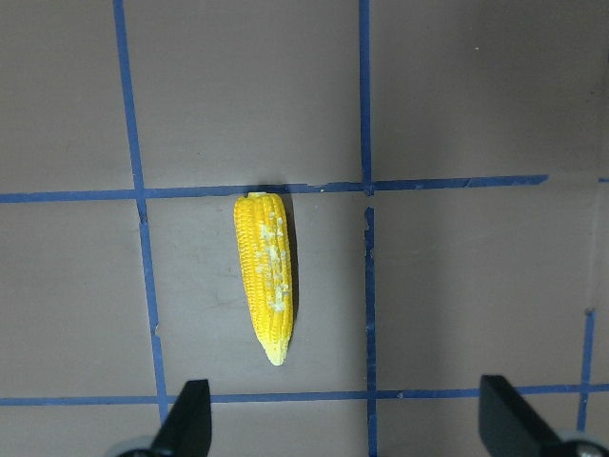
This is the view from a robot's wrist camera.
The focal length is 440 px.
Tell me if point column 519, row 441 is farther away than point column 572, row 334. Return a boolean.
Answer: false
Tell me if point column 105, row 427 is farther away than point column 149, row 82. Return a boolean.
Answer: true
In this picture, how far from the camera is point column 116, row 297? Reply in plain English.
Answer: The depth is 19.2 in.
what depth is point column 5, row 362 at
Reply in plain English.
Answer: Its depth is about 19.9 in.
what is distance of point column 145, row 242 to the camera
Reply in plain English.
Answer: Looks like 18.7 in.
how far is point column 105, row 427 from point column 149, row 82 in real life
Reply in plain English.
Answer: About 15.6 in apart.
